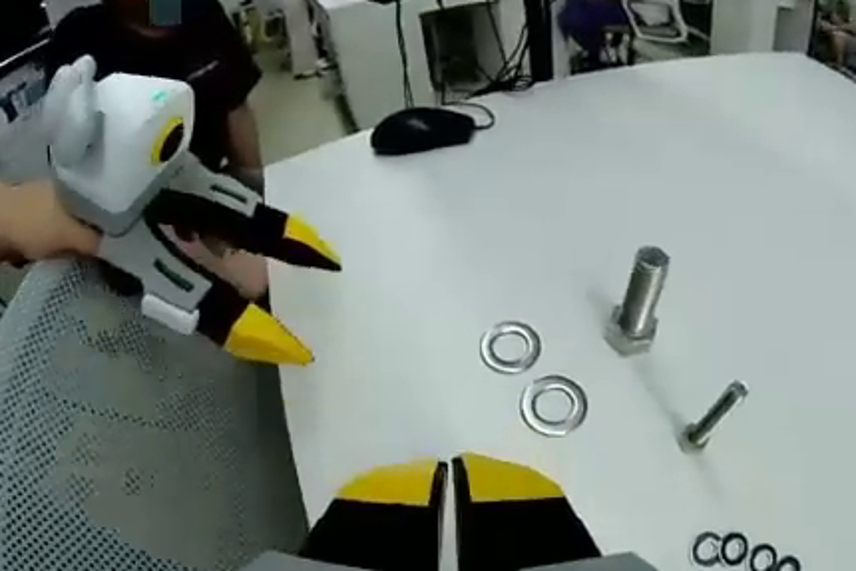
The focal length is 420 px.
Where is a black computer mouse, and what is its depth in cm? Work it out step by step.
Position in the image: (417, 128)
Edges: (372, 136), (474, 121)
Apparent size = sqrt((474 - 372)^2 + (136 - 121)^2) = 103 px
Physical size ≈ 11.1 cm
Depth = focal length * physical size / apparent size = 420 * 11.1 / 103 = 45.3 cm
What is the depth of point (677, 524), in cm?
15.3
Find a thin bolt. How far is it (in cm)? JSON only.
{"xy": [699, 430], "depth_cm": 16.8}
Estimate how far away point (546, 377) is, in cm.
22.8
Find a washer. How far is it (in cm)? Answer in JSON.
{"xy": [554, 382], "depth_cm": 22.5}
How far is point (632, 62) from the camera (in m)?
1.971
